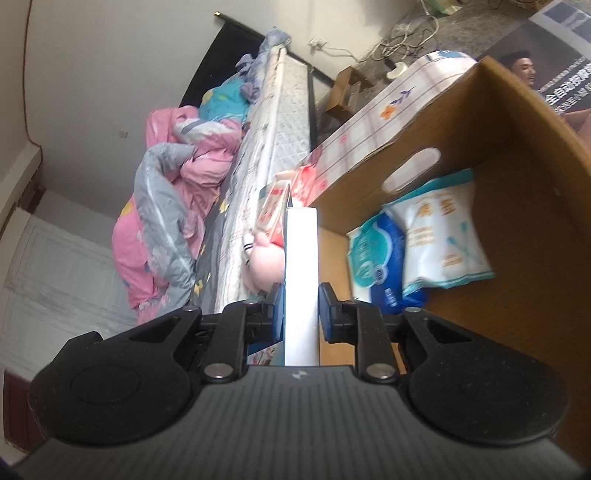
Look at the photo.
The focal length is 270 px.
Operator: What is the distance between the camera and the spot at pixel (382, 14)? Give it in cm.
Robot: The camera is 126.5 centimeters from the spot at pixel (382, 14).
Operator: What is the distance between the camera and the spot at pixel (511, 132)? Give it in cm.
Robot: The camera is 22.6 centimeters from the spot at pixel (511, 132).
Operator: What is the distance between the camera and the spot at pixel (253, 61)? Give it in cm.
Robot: The camera is 145.2 centimeters from the spot at pixel (253, 61).
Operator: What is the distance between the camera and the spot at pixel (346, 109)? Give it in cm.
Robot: The camera is 133.0 centimeters from the spot at pixel (346, 109).
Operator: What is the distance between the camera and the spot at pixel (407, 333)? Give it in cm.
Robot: The camera is 7.8 centimeters from the spot at pixel (407, 333).
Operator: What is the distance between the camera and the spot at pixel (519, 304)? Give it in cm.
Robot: The camera is 17.4 centimeters from the spot at pixel (519, 304).
